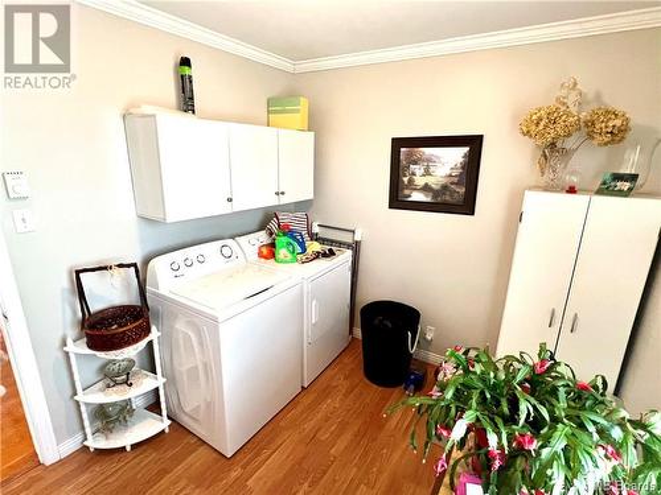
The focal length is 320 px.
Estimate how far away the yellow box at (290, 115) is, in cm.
257.6
